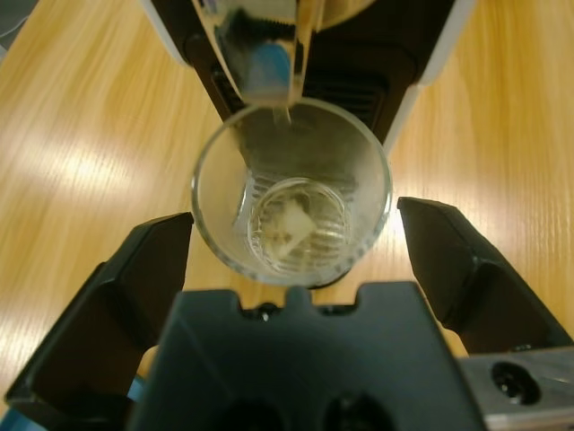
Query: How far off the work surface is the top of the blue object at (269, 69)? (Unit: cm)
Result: 15.2
